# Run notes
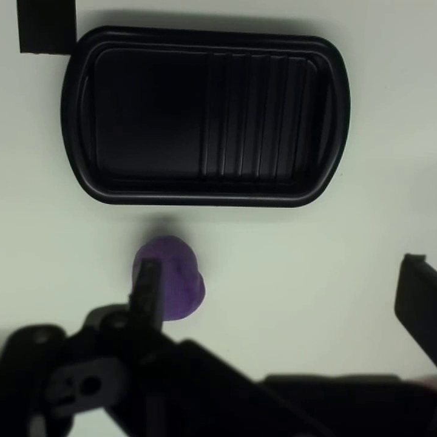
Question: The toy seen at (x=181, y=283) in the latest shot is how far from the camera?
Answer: 40.0 cm

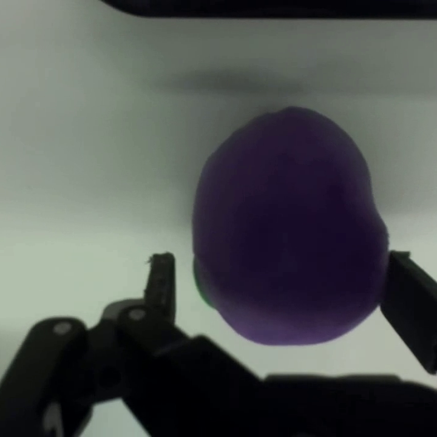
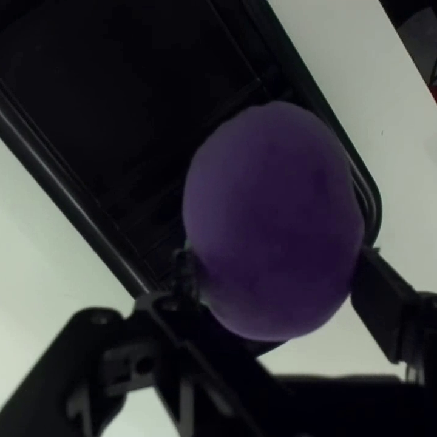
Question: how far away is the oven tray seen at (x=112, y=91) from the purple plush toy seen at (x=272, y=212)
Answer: 13.4 cm

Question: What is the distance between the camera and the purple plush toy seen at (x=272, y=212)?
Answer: 15.0 cm

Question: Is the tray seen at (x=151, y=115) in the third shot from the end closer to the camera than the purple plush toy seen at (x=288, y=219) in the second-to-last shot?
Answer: nope

